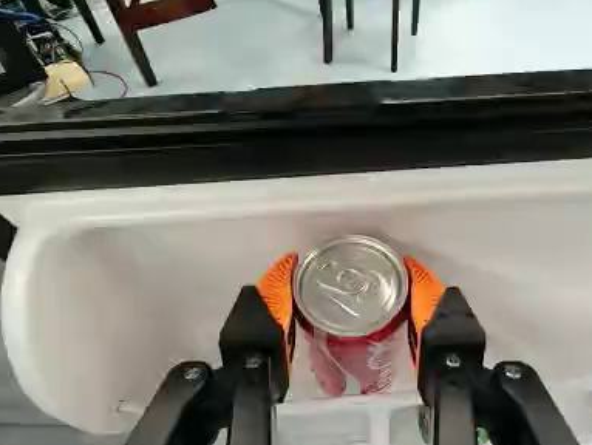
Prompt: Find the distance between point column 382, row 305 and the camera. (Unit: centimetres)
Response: 16 cm from the camera.

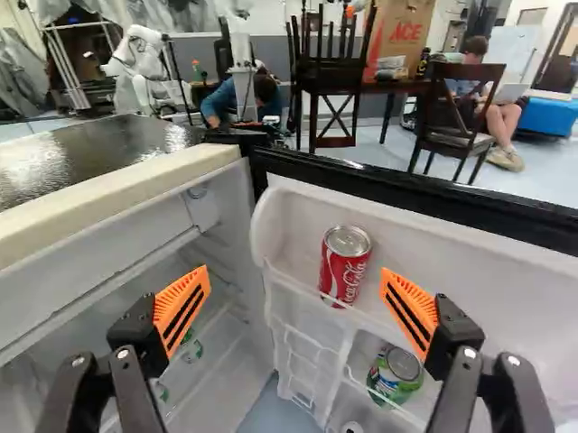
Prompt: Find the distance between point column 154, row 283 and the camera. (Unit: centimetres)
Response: 63 cm from the camera.

